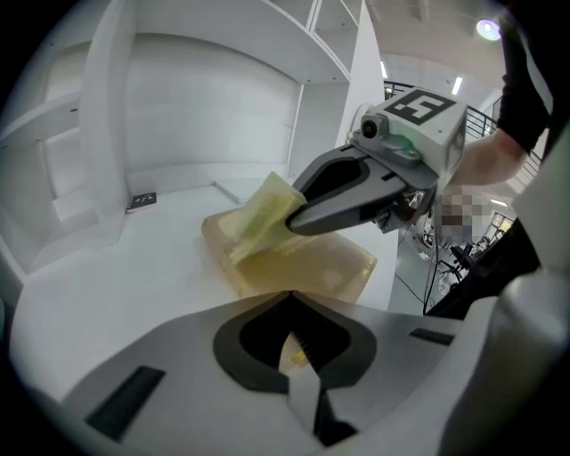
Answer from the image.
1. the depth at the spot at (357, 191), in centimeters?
about 10 cm
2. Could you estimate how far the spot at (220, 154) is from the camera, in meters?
about 0.44 m
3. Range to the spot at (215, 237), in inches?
about 7 in
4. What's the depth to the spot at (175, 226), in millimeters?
about 225 mm
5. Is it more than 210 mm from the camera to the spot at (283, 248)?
no
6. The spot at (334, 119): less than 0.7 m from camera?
yes
